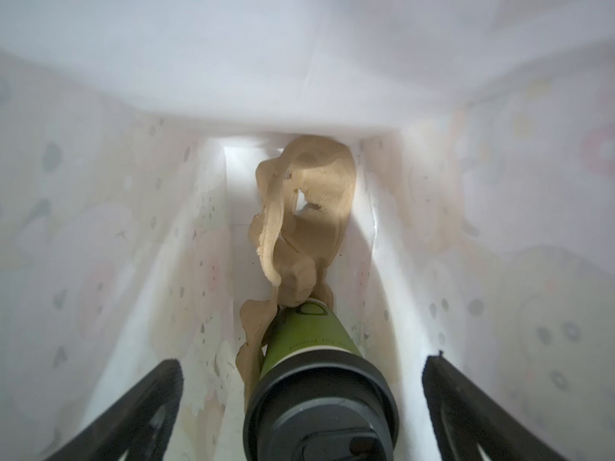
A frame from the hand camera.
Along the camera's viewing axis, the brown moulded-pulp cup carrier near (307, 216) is 10 in out.
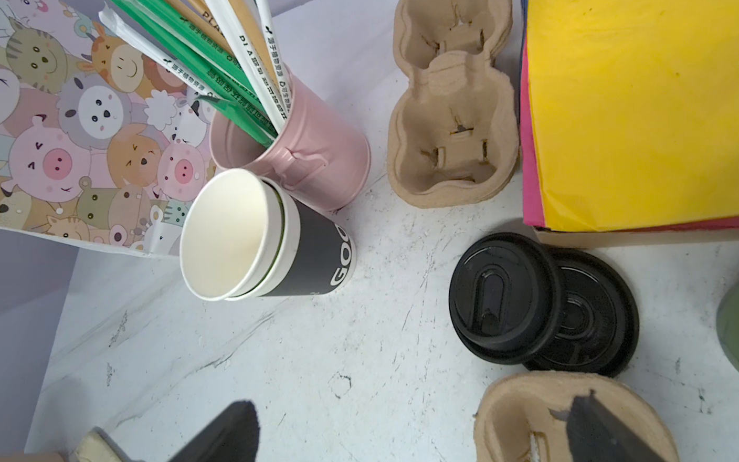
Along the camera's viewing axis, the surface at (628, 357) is 8 in out.
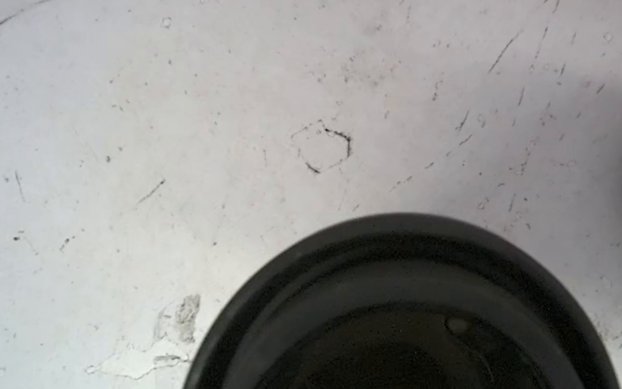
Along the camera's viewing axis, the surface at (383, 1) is 9 in out.
